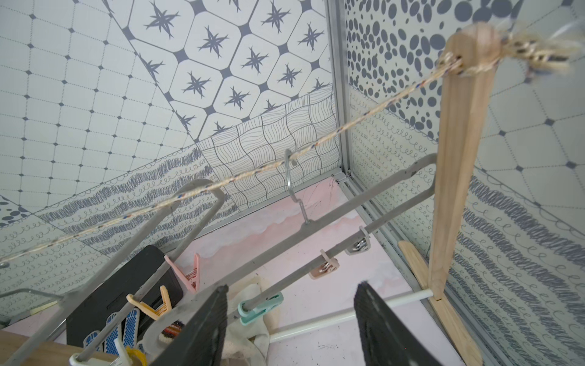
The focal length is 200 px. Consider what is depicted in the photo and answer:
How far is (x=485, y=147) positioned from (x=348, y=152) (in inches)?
16.42

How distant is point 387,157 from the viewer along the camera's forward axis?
479 mm

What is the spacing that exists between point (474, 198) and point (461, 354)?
25.2cm

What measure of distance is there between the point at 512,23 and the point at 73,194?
2.640ft

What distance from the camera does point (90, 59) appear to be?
14.46 inches

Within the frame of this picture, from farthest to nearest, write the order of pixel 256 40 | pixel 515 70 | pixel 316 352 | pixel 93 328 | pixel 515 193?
pixel 93 328
pixel 256 40
pixel 316 352
pixel 515 193
pixel 515 70

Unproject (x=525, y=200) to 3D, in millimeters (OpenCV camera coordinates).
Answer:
(270, 24, 234)

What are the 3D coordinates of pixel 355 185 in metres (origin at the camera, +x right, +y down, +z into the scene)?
(0.215, 0.020, 0.669)

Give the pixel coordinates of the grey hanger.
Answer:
(318,223)

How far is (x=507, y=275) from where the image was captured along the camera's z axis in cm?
29.5

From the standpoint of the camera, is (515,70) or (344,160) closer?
(515,70)

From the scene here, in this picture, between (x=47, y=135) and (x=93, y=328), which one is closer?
(x=47, y=135)

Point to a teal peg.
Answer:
(259, 308)

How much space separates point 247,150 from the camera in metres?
0.571

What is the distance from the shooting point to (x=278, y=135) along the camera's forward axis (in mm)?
576

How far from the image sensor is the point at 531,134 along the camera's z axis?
20.6 cm

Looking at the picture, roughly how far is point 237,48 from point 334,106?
289mm

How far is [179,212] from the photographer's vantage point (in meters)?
0.618

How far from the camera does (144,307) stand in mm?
261

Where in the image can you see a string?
[221,183]
